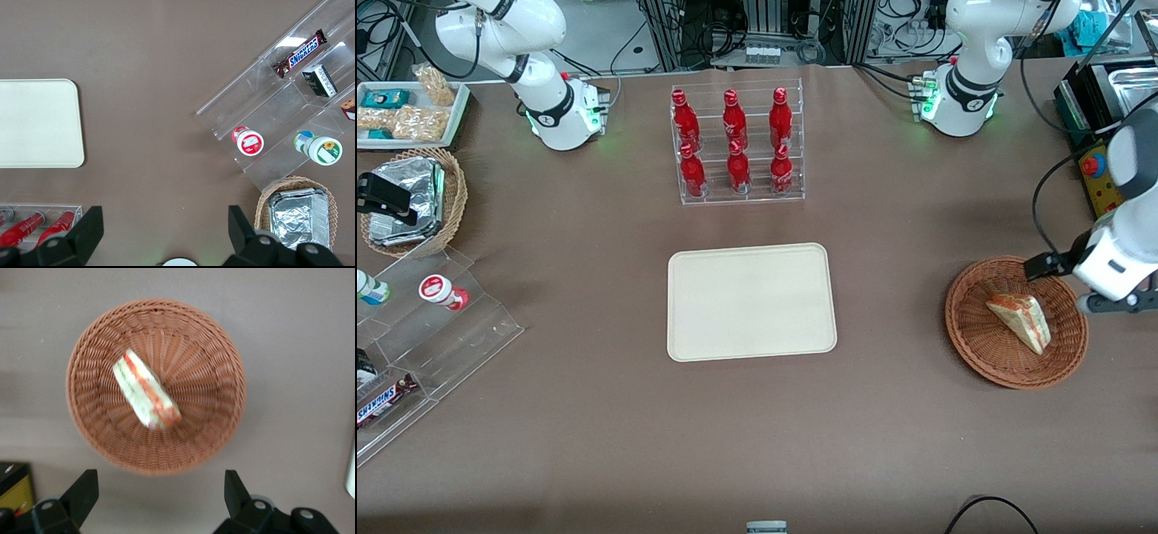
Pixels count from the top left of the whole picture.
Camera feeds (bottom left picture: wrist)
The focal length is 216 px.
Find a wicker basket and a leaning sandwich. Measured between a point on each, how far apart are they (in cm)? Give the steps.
Wicker basket: pixel (218, 428), depth ~ 37.7 cm
Leaning sandwich: pixel (146, 389), depth ~ 30.6 cm
Difference in the image plane ~ 13.2 cm
Depth difference = 37.7 - 30.6 = 7.1 cm
Distance = sqrt(difference in the image plane**2 + depth difference**2) = sqrt(13.2**2 + 7.1**2) = 15.0 cm
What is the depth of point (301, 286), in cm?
35.2
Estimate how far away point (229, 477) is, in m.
0.132
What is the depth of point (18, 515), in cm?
10.5
